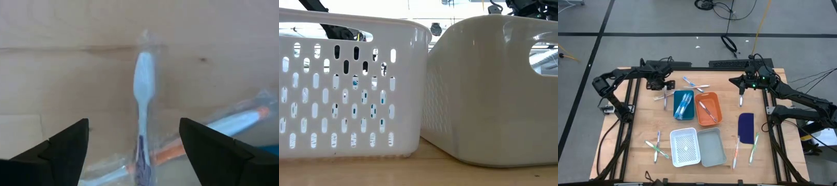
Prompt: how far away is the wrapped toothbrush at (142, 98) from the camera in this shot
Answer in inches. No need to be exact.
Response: 5 inches.

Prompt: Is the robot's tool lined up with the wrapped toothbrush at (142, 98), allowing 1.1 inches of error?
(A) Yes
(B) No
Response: (A) Yes

